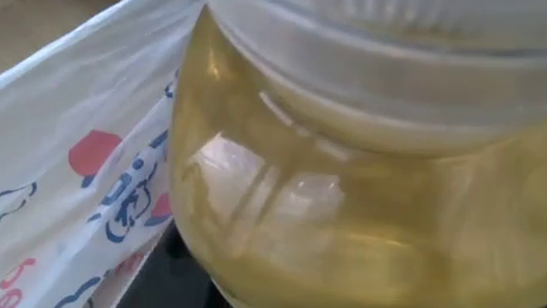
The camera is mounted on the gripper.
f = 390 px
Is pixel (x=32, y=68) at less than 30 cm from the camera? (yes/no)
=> yes
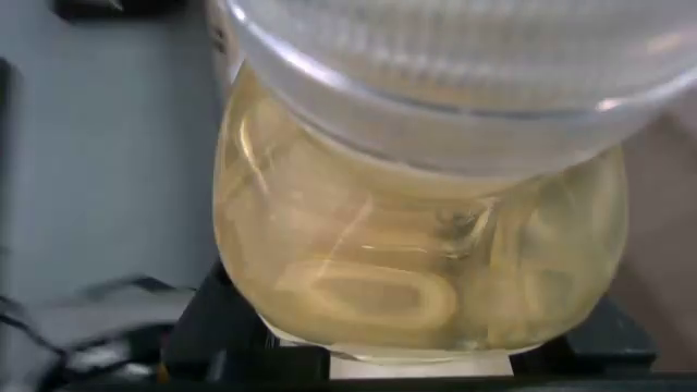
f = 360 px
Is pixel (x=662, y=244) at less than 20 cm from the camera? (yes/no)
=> no
